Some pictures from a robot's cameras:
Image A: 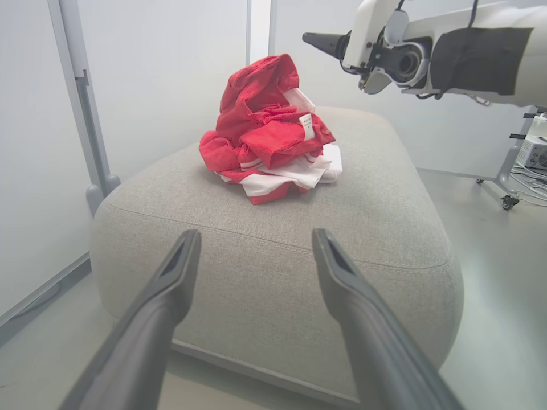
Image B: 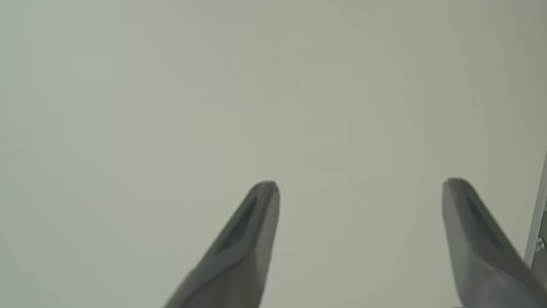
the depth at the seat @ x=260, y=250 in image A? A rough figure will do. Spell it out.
Thirty-five centimetres.
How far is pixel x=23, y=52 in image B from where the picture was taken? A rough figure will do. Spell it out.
Sixty-nine centimetres.
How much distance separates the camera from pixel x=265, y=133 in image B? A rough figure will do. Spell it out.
Seventy-two centimetres.
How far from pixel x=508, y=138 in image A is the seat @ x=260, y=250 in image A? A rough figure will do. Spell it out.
One hundred fifty centimetres.
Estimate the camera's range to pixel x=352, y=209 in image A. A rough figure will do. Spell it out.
Thirty-nine centimetres.
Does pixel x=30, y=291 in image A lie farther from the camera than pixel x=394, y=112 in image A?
No.
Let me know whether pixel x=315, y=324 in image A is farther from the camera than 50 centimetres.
No.
